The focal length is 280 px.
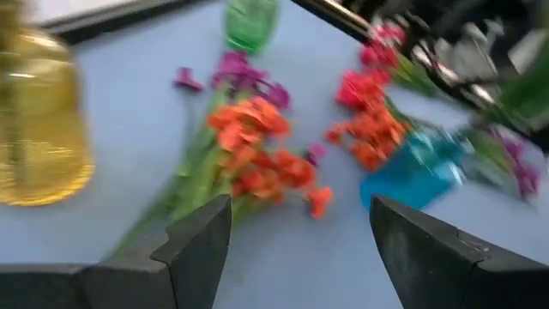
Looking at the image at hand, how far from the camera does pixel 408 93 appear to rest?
53.2cm

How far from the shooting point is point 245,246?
0.226 metres

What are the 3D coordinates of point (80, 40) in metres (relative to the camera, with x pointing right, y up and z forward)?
(-0.215, 0.127, 0.300)

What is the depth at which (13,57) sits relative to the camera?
0.442ft

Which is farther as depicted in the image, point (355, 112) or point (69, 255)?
point (355, 112)

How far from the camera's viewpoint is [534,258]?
35.9cm

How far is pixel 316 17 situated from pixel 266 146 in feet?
1.419

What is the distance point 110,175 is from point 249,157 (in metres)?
0.112

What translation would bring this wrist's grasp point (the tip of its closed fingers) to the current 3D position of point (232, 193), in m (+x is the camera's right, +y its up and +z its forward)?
(-0.045, -0.009, 0.107)

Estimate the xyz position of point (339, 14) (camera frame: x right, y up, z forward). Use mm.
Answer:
(143, 329, 635)

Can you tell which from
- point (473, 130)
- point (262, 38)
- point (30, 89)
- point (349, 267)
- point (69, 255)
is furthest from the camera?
point (262, 38)

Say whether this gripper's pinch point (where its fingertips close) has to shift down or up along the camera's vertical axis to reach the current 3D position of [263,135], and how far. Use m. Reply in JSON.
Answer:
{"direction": "up", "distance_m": 0.038}

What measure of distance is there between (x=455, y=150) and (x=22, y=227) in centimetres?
33.3

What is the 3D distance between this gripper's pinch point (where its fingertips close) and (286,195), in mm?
164

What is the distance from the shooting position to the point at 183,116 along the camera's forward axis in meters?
0.288

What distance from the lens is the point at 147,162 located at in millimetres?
240

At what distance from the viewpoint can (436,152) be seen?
251 mm

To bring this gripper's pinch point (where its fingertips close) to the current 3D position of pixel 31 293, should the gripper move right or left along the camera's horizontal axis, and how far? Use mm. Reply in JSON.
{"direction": "left", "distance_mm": 42}

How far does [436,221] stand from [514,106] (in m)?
0.164

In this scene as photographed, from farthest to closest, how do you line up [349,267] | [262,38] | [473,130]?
[262,38]
[349,267]
[473,130]

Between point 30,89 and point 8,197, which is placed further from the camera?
point 8,197

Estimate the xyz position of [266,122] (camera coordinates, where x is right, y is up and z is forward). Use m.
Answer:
(-0.009, 0.030, 0.239)

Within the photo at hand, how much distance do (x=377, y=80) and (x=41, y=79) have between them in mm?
360

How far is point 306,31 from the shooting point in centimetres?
53.7

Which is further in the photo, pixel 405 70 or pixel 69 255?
pixel 405 70

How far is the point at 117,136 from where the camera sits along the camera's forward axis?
245mm

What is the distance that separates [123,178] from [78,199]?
3.4 centimetres
